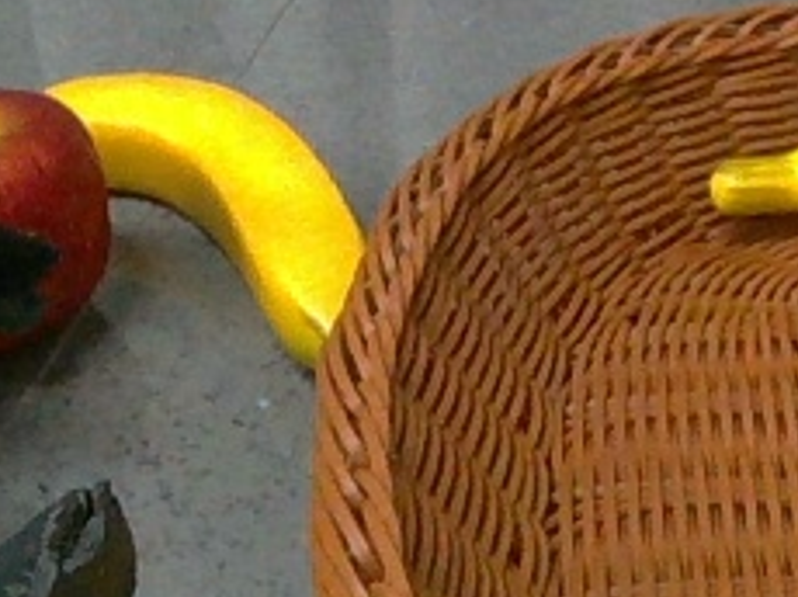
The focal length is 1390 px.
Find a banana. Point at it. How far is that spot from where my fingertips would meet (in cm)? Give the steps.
Where the fingertips would meet: at (644, 515), depth ≈ 10.0 cm
Banana: at (182, 144), depth ≈ 42.3 cm
Forward = object depth − fingertip depth = 42.3 − 10.0 = 32.3 cm
Right of the fingertips ≈ -11.6 cm
Down from the fingertips ≈ -4.1 cm
Straight-line distance = √(forward² + right² + down²) = √(32.3² + (-11.6)² + (-4.1)²) = 34.6 cm
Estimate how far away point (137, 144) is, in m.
0.434
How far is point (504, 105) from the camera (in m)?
0.372
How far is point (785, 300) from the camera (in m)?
0.390
